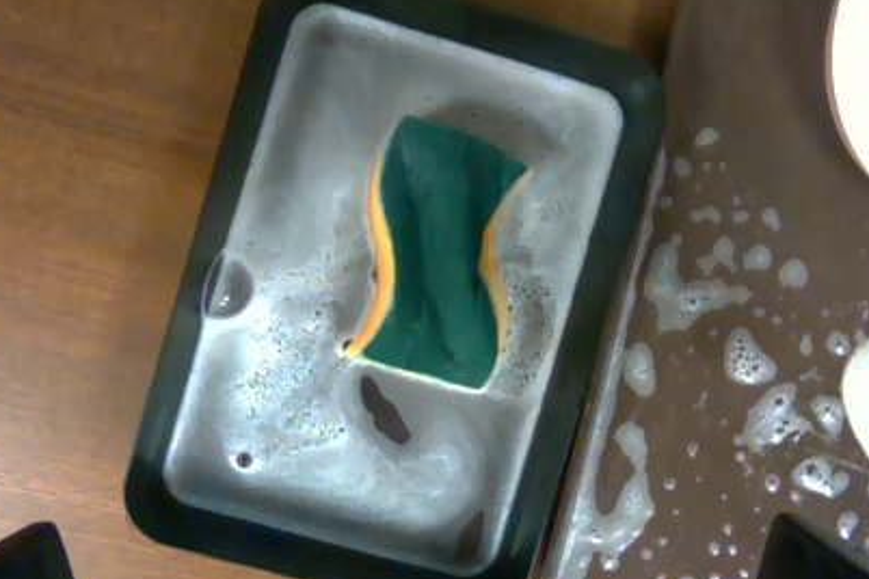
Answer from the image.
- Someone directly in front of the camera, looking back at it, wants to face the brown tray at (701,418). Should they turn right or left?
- left
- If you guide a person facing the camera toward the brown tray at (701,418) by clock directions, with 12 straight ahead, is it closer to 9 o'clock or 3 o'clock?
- 9 o'clock
